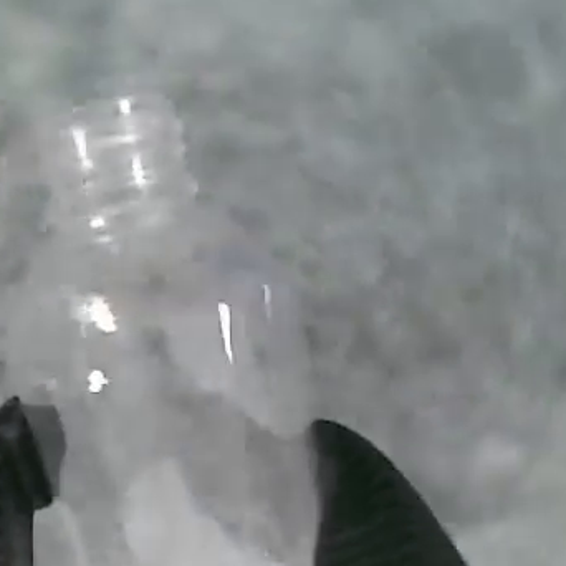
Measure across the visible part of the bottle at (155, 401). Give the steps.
Physical span ≈ 4.7 cm
Edge pixels: (55, 405), (310, 396)
Span in pixels = √((310 - 55)² + (405 - 396)²) = 255 px
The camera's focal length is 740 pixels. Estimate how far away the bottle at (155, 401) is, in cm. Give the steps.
Distance = focal length × physical span / span in pixels = 740 × 4.7 / 255 = 13.6 cm
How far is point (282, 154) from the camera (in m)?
0.113
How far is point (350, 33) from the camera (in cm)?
10.4
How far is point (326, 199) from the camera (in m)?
0.115
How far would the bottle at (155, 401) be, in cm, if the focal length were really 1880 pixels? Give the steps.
Distance = focal length × physical span / span in pixels = 1880 × 4.7 / 255 = 34.7 cm
